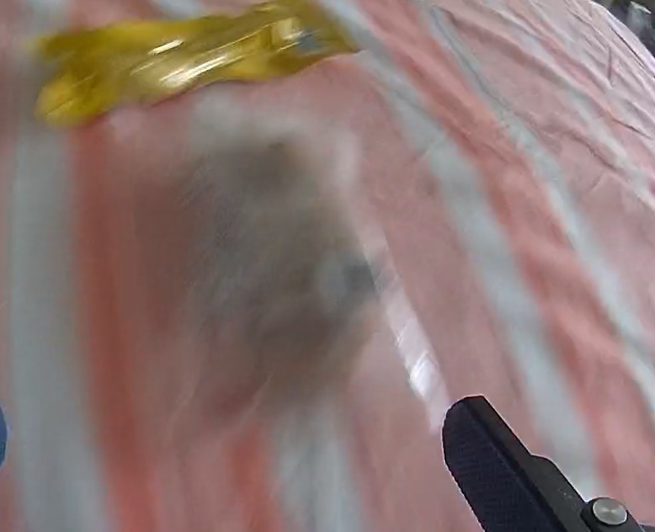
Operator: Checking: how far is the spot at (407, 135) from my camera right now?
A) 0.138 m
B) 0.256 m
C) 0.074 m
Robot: B
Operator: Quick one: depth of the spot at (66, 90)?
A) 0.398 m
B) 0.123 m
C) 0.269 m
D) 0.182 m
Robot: D
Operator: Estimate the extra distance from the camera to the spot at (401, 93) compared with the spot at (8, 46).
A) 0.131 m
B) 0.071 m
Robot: B
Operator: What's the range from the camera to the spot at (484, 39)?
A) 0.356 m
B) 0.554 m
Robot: A
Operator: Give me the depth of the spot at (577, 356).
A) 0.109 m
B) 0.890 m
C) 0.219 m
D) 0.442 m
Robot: C
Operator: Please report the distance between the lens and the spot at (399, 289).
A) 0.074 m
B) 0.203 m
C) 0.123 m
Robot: B
